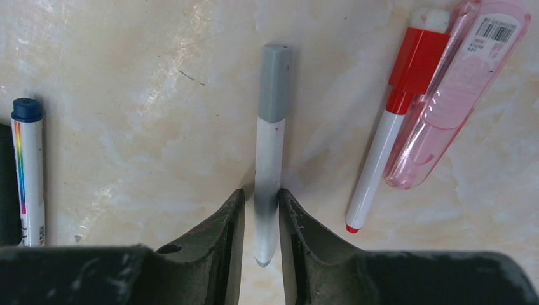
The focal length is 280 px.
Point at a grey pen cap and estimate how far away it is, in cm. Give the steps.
Pixel: (274, 98)
Edges: (272, 122), (277, 45)
Size in the image = √((277 - 272)² + (122 - 45)²) = 77 px
True size ≈ 3.2 cm
Distance from the camera = focal length · true size / size in the image = 280 · 3.2 / 77 = 11.6 cm
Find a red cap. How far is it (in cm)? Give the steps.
Pixel: (423, 44)
Edges: (395, 113), (429, 31)
Size in the image = √((429 - 395)² + (113 - 31)²) = 89 px
True size ≈ 3.3 cm
Distance from the camera = focal length · true size / size in the image = 280 · 3.3 / 89 = 10.4 cm
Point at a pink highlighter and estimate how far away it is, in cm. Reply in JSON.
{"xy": [489, 22], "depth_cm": 9.7}
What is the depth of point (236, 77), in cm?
12.1
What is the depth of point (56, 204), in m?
0.156
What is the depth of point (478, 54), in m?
0.103
